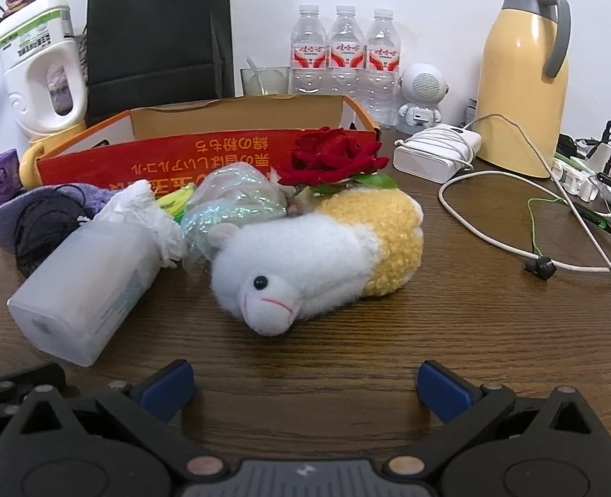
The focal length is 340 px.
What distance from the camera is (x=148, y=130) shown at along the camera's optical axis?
459 millimetres

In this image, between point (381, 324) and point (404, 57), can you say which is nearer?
point (381, 324)

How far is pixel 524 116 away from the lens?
0.376m

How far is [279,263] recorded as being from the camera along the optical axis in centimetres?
15.8

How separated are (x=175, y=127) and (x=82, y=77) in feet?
0.560

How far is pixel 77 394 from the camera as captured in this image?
133 millimetres

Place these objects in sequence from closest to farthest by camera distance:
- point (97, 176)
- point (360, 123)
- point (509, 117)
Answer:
point (97, 176) < point (360, 123) < point (509, 117)

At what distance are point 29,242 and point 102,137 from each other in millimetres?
218

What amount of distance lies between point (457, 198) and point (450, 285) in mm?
151

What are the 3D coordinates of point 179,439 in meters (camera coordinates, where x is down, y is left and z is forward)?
(0.039, 0.026, 0.059)

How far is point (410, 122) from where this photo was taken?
1.860 feet

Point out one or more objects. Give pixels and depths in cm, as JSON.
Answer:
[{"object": "iridescent wrapper", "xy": [232, 205], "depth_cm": 19.6}, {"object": "red rose", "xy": [329, 154], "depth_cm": 17.9}]

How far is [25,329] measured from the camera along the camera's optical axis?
143 mm

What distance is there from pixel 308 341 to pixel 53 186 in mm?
205

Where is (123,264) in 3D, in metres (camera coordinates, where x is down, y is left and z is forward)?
(0.007, 0.100, 0.170)

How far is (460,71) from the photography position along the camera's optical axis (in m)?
0.546

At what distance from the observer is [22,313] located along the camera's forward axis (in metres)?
0.136

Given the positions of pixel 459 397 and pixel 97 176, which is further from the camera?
pixel 97 176
